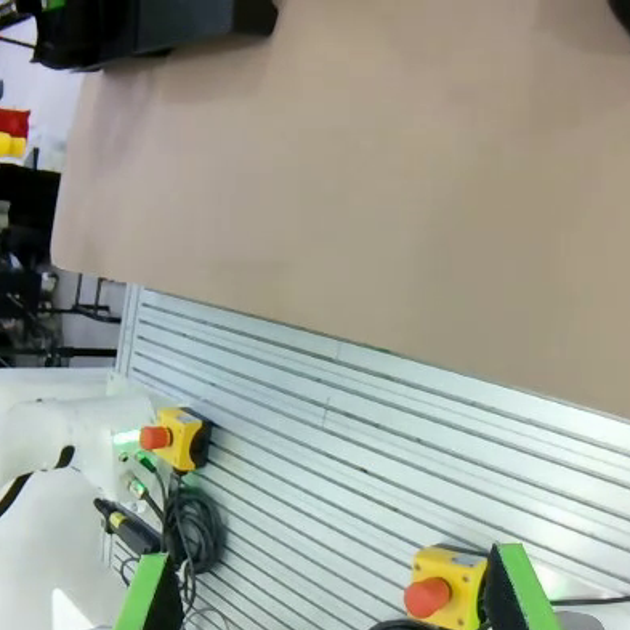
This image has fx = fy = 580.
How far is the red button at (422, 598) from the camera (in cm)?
58.0
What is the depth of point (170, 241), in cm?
72.7
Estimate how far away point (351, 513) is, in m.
0.731
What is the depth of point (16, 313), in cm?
280.7
